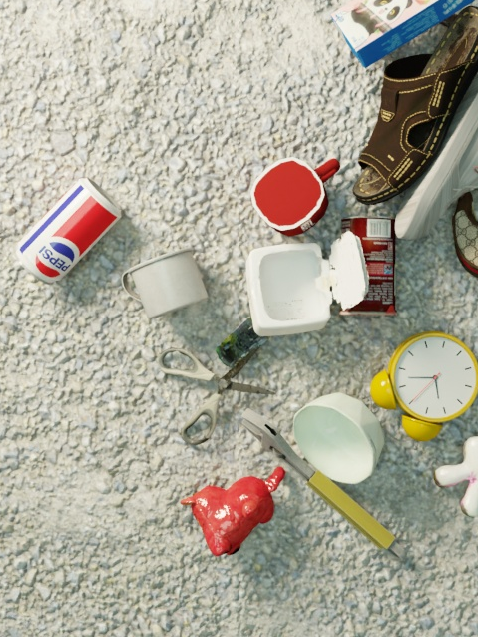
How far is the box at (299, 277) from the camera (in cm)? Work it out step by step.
Edges: (248, 296), (368, 273)
Physical size ≈ 14.6 cm
Size in the image = √((368 − 248)² + (296 − 273)²) = 122 px
Focal length ≈ 920 px
Depth = focal length × physical size ÷ size in the image = 920 × 14.6 ÷ 122 = 110.1 cm
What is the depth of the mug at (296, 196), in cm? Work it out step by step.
Edges: (252, 197), (328, 198)
Physical size ≈ 9.3 cm
Size in the image = √((328 − 252)² + (198 − 197)²) = 76 px
Depth = focal length × physical size ÷ size in the image = 920 × 9.3 ÷ 76 = 112.6 cm
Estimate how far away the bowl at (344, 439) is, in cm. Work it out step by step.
Edges: (293, 436), (384, 436)
Physical size ≈ 11.2 cm
Size in the image = 384 − 293 = 91 px
Depth = focal length × physical size ÷ size in the image = 920 × 11.2 ÷ 91 = 113.2 cm
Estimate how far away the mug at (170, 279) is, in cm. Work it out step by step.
Edges: (125, 290), (198, 265)
Physical size ≈ 9.7 cm
Size in the image = √((198 − 125)² + (290 − 265)²) = 77 px
Depth = focal length × physical size ÷ size in the image = 920 × 9.7 ÷ 77 = 115.9 cm
